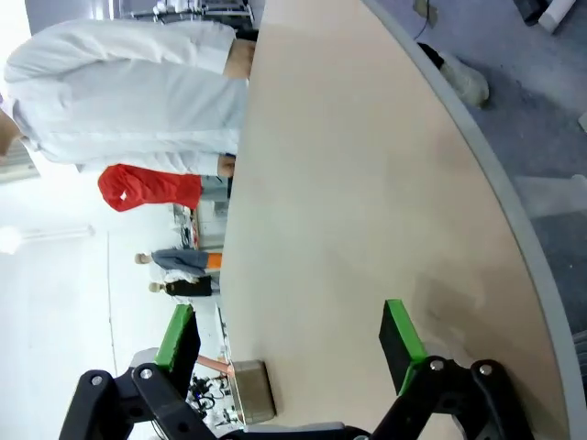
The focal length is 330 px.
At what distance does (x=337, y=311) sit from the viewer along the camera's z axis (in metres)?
0.253

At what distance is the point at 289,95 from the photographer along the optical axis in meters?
0.322

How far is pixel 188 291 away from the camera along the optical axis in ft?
16.021

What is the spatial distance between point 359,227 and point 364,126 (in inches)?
2.55

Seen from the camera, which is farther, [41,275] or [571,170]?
[41,275]

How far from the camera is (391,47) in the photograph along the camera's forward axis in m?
0.158

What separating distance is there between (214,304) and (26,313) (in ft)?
11.037

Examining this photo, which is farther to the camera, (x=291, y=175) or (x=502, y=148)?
(x=502, y=148)

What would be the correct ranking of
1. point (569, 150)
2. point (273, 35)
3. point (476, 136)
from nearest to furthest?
point (476, 136)
point (273, 35)
point (569, 150)

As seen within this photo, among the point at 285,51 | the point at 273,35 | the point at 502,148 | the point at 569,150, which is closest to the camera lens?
the point at 285,51

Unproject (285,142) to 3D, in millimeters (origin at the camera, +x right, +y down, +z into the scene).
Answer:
(-9, -89, 346)

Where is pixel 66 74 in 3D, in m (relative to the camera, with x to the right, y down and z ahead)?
(-0.532, -0.354, 0.589)

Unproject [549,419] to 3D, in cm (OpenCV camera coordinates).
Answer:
(9.3, 7.0, 7.9)

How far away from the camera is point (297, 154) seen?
31.3 cm

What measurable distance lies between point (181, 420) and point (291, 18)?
0.349 meters

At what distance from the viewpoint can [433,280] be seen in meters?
0.147

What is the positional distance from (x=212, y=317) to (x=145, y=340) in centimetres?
121.8

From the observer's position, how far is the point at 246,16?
3.944 metres

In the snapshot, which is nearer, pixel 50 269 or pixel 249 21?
pixel 249 21

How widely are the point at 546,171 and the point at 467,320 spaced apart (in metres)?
0.916

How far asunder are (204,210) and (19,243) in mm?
3635

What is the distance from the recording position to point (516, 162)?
0.842 meters

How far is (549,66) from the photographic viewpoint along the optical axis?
0.661m
